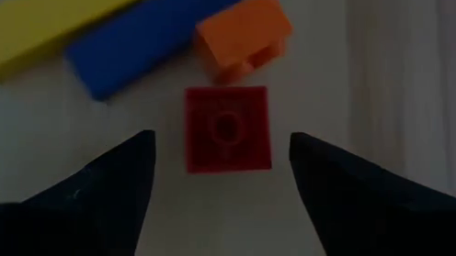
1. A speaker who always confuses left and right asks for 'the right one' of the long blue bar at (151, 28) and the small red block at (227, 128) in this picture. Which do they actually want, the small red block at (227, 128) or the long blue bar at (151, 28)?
the long blue bar
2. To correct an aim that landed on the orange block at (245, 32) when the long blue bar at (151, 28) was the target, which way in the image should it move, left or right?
left
